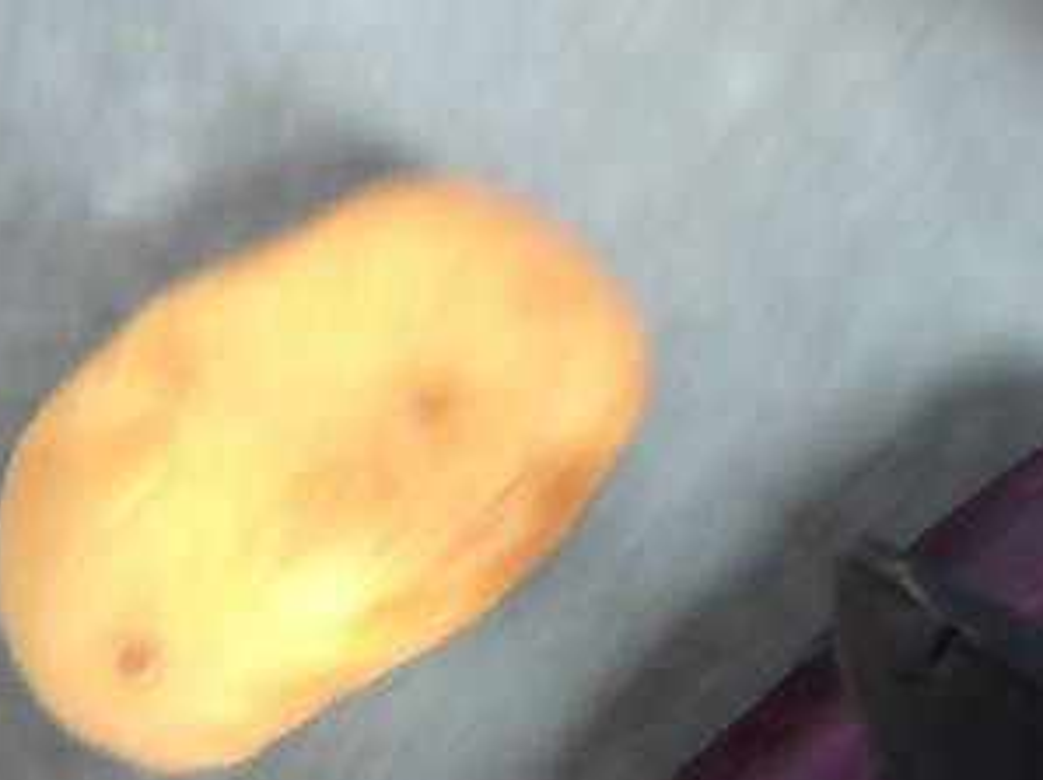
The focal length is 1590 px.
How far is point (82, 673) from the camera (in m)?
0.207
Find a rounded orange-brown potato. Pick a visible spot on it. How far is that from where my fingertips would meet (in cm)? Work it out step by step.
Where the fingertips would meet: at (305, 599), depth ~ 13.3 cm
Rounded orange-brown potato: at (355, 424), depth ~ 20.2 cm
Forward = object depth - fingertip depth = 20.2 - 13.3 = 6.9 cm
Right of the fingertips ~ 0.6 cm
Down from the fingertips ~ -0.8 cm
Total distance = sqrt(forward**2 + right**2 + down**2) = sqrt(6.9**2 + 0.6**2 + (-0.8)**2) = 7.0 cm
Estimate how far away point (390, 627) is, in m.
0.204
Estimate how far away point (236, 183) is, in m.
0.262
